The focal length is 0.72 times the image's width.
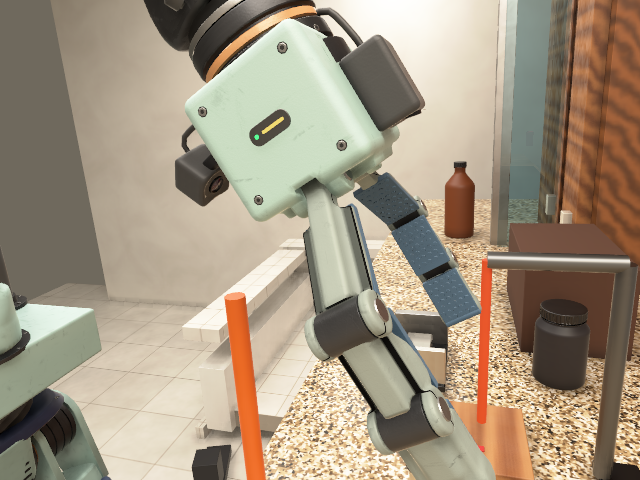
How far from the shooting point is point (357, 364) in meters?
0.153

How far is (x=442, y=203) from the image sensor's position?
220.8cm

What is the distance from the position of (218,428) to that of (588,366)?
5.284 feet

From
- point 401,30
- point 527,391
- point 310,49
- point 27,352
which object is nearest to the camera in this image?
point 310,49

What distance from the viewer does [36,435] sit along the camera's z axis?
791mm

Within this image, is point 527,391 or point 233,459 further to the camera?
point 233,459

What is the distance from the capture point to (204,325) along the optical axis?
1914 mm

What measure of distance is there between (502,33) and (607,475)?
1.205 metres

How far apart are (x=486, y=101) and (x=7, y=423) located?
2.537 metres

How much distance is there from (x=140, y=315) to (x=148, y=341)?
47.2 centimetres

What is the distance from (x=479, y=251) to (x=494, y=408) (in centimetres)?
85.1

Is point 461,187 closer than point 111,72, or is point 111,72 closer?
point 461,187

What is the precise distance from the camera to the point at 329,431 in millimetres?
691

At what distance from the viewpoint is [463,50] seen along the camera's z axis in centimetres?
252.7

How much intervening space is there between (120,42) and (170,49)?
37.8 centimetres

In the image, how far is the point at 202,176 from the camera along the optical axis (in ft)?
0.846

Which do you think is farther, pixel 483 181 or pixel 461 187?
pixel 483 181

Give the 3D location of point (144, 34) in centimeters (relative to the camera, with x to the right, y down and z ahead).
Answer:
(-113.7, -133.1, 303.0)

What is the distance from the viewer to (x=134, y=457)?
77.51 inches

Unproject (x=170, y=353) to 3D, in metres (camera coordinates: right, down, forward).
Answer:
(-0.903, 0.686, 2.827)

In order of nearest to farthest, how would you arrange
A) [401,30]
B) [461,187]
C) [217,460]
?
1. [461,187]
2. [217,460]
3. [401,30]

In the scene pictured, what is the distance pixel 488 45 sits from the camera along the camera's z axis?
2487 millimetres

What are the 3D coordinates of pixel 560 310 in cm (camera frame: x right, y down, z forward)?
(38.0, 11.1, 73.9)
